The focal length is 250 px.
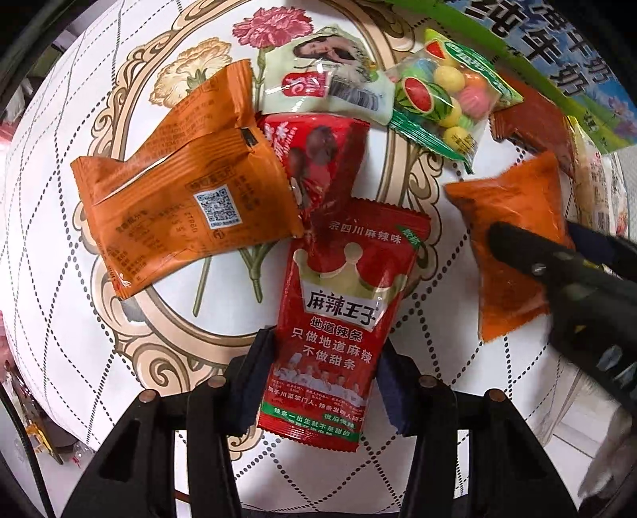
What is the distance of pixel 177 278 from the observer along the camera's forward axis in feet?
0.32

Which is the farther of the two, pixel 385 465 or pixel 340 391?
pixel 385 465

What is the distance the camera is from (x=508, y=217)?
0.08 m

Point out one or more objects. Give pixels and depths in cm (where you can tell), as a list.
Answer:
- dark red packet (323, 159)
- larger orange packet (175, 199)
- cardboard box (565, 59)
- tablecloth (59, 279)
- pale green packet (323, 79): 7.6 cm
- red spicy-strip packet (342, 314): 8.8 cm

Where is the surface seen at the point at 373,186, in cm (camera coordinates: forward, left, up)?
(9.4, -2.2, 3.4)

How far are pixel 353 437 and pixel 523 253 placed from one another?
0.335 feet

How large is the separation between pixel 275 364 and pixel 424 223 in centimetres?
8.1

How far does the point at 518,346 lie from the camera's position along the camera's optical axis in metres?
0.11

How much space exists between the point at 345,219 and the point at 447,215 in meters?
0.05

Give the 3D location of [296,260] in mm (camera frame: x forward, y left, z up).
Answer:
(93, 9, 4)

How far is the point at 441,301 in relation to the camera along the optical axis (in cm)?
10.1

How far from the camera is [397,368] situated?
0.08 m

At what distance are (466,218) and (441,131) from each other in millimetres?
42

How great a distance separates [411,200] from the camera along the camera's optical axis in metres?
0.10

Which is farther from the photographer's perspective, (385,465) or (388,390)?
(385,465)

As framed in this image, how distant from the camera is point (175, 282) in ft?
0.32

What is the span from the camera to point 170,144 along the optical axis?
8.0 cm
